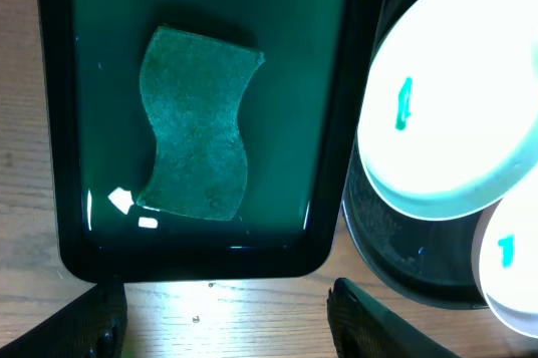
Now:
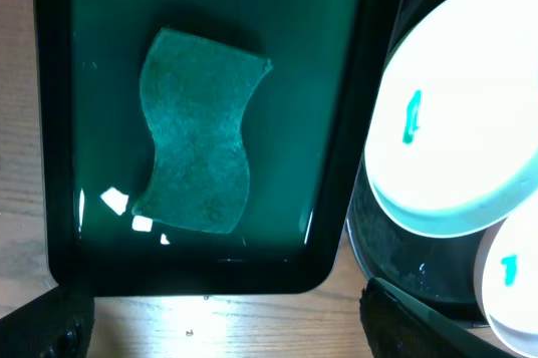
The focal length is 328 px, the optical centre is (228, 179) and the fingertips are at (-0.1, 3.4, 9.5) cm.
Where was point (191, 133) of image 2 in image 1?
[190, 125]
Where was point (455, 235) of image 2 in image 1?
[451, 217]
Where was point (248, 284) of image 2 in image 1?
[249, 270]
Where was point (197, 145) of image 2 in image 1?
[196, 137]
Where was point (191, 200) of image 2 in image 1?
[192, 189]
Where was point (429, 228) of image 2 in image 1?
[425, 211]
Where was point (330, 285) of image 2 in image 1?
[331, 270]
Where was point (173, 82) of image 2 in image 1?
[170, 78]
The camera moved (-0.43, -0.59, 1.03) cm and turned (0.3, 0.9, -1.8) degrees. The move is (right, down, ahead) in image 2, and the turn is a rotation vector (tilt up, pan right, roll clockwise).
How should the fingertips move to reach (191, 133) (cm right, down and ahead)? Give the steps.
Same point in image 1: (190, 125)
Lens distortion: small
With the camera's turn undone = (190, 125) rotated by (-0.3, -0.9, 1.8) degrees = (186, 125)
Shift in y = 125 − 133 = -8 px, too small to triangulate
Estimated depth ≈ 19.2 cm
Right of the camera = (x − centre x) × depth / focal length = (191 − 228) × 19.2 / 328 = -2.2 cm
Down from the camera = (y − centre y) × depth / focal length = (133 − 179) × 19.2 / 328 = -2.7 cm
From the fingertips = (right, down, depth) − fingertips = (-2.2, -2.7, 19.2) − (-0.1, 3.4, 9.5) = (-2.1, -6.1, 9.7) cm
Would the fingertips close on that exact spot? no
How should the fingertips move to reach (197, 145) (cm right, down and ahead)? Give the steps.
Same point in image 1: (196, 137)
Lens distortion: small
With the camera's turn undone = (196, 137) rotated by (-0.3, -0.9, 1.8) degrees = (192, 138)
Shift in y = 138 − 145 = -7 px, too small to triangulate
Estimated depth ≈ 19.5 cm
Right of the camera = (x − centre x) × depth / focal length = (197 − 228) × 19.5 / 328 = -1.8 cm
Down from the camera = (y − centre y) × depth / focal length = (145 − 179) × 19.5 / 328 = -2.0 cm
From the fingertips = (right, down, depth) − fingertips = (-1.8, -2.0, 19.5) − (-0.1, 3.4, 9.5) = (-1.7, -5.4, 10.0) cm
Would the fingertips close on that exact spot? no
